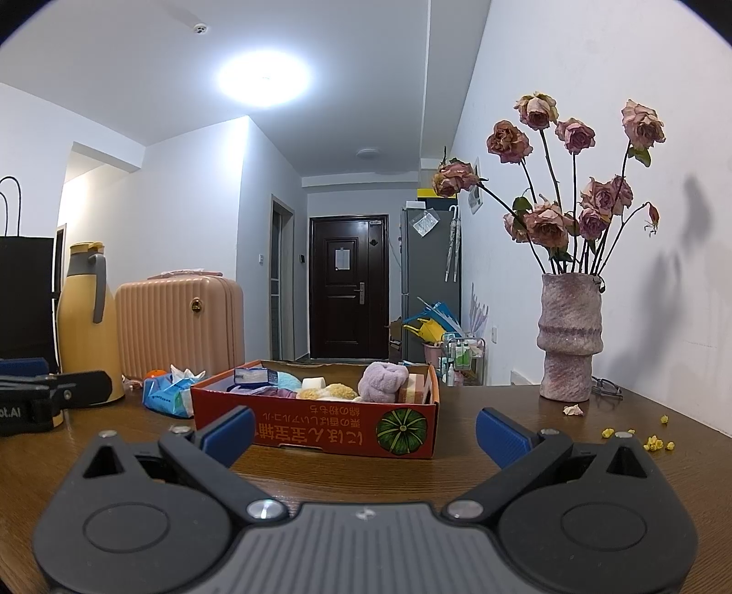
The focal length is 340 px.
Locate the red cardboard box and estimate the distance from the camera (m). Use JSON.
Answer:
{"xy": [315, 427], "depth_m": 0.394}

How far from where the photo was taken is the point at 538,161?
108.8 centimetres

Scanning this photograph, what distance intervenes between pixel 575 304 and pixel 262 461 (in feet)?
1.828

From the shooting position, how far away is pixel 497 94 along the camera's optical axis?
1.422 meters

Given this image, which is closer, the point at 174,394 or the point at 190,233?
the point at 174,394

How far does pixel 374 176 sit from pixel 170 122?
2.876 m

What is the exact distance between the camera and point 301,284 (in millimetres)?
4723

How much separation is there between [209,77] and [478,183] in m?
2.711

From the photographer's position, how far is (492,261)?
195.4cm

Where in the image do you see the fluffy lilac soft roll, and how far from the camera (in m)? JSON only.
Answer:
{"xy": [382, 382], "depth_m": 0.426}

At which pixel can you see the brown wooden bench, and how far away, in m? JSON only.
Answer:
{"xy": [457, 476], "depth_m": 0.336}

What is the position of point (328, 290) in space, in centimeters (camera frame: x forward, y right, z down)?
(503.3, -57.9, -58.5)

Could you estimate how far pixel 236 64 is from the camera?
1.849 metres

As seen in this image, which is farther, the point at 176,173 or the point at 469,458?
the point at 176,173

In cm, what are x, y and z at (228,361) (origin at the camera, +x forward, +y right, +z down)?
(67.5, -29.2, 6.7)

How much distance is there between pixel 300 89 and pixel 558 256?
2804 millimetres

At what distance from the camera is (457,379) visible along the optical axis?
2.163m

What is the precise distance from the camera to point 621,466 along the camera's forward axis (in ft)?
0.221

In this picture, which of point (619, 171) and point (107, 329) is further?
point (619, 171)

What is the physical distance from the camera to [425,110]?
8.270 feet
